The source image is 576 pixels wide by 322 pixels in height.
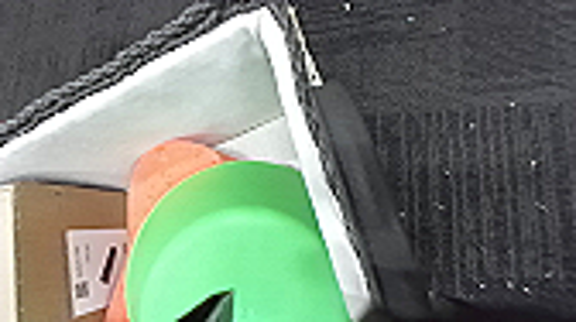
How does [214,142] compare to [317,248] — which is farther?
[214,142]

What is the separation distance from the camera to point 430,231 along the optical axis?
273 millimetres

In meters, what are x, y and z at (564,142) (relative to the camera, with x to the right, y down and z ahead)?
(0.240, -0.018, 0.250)

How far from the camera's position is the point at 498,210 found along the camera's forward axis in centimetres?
25.8

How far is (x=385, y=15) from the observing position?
12.63 inches

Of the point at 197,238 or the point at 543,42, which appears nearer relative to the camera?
the point at 197,238

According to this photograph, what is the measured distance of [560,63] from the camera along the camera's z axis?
10.22 inches

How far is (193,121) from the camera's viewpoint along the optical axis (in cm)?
27.0

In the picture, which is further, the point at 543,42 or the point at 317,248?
the point at 543,42

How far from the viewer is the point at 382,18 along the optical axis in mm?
321

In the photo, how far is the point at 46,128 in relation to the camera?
0.223 m

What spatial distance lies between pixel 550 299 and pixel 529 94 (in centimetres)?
17.3

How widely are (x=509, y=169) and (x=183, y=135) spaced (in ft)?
0.975

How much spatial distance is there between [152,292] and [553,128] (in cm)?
33.8

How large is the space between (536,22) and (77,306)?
49.5cm

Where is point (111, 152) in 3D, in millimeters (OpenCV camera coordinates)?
(-157, -10, 279)

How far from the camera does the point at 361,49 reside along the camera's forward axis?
1.063 feet

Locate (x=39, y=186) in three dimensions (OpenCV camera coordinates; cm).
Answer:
(-22.5, 2.2, 27.9)

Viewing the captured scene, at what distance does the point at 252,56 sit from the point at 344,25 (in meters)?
0.181

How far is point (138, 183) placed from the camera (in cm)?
29.4

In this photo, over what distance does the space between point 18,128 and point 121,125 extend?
77mm
